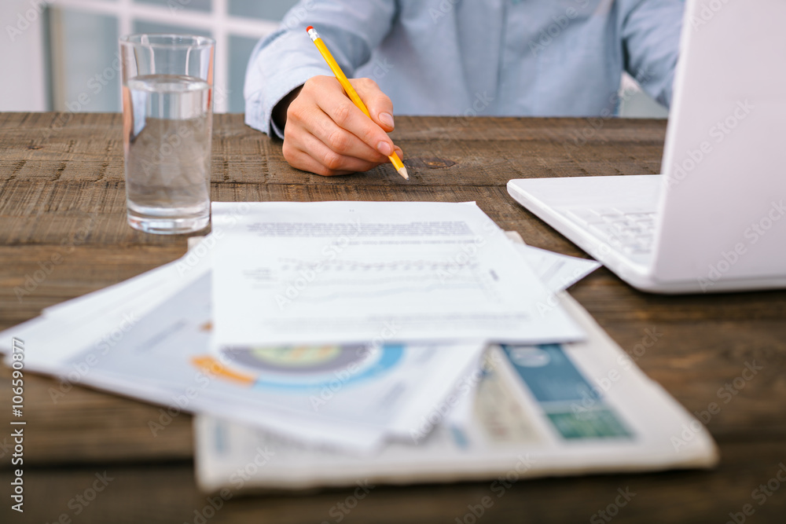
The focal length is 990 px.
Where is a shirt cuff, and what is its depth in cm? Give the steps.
Pixel: (273, 97)
Endpoints: (247, 125), (310, 67)
Apparent size = sqrt((310 - 247)^2 + (125 - 67)^2) = 86 px
Actual size ≈ 8.6 cm
Depth = focal length * actual size / apparent size = 990 * 8.6 / 86 = 99.0 cm
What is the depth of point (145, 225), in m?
0.708
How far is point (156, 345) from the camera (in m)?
0.551
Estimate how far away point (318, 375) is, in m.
0.533
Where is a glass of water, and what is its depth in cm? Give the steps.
Pixel: (167, 130)
Endpoints: (166, 34), (169, 232)
Apparent size = sqrt((169 - 166)^2 + (232 - 34)^2) = 198 px
Actual size ≈ 14.0 cm
Depth = focal length * actual size / apparent size = 990 * 14.0 / 198 = 70.0 cm
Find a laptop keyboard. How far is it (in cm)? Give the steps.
Pixel: (619, 226)
Endpoints: (563, 210), (654, 236)
Apparent size = sqrt((654 - 563)^2 + (236 - 210)^2) = 95 px
Actual size ≈ 6.9 cm
Depth = focal length * actual size / apparent size = 990 * 6.9 / 95 = 71.9 cm
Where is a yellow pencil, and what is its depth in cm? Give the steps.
Pixel: (350, 91)
Endpoints: (307, 27), (408, 179)
Apparent size = sqrt((408 - 307)^2 + (179 - 27)^2) = 182 px
Actual size ≈ 16.6 cm
Depth = focal length * actual size / apparent size = 990 * 16.6 / 182 = 90.3 cm
